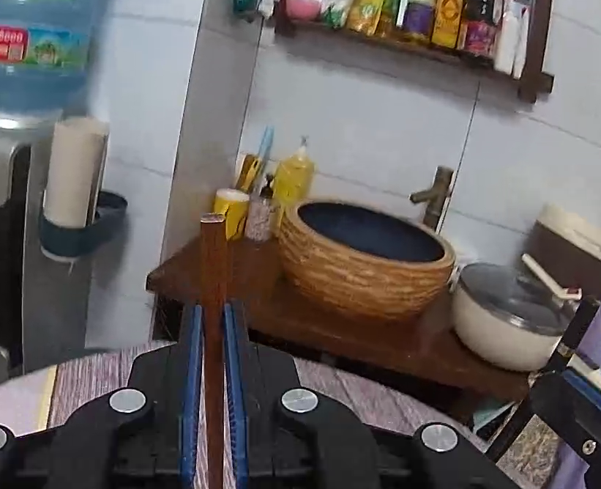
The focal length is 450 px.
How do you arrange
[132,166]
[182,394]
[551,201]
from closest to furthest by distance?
[182,394] → [132,166] → [551,201]

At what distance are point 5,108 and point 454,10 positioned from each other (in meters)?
0.98

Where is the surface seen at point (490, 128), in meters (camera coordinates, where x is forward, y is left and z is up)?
(1.070, -0.506, 0.282)

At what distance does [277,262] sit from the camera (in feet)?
3.35

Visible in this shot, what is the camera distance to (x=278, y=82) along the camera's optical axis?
1.12 meters

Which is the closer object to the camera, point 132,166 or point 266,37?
point 132,166

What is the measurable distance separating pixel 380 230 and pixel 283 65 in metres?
0.49

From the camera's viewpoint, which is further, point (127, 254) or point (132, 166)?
point (127, 254)

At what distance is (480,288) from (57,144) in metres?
0.80

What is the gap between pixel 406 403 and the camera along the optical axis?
25.87 inches

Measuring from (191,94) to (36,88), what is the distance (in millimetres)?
292

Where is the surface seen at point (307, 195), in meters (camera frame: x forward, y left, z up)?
(1.180, -0.018, 0.128)

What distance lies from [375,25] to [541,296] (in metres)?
0.70

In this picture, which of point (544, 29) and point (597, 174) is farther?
point (597, 174)

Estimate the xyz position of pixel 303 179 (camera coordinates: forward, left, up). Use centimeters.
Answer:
(113.0, -0.9, 16.4)

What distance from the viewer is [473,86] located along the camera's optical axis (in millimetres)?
1045

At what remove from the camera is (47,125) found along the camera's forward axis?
647 mm

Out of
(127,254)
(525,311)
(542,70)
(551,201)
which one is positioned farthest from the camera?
(551,201)

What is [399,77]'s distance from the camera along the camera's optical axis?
1.07 meters

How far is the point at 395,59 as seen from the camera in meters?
1.06

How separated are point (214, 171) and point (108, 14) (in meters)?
0.45

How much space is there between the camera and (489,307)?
773 millimetres

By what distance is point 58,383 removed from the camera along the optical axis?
48.4 cm
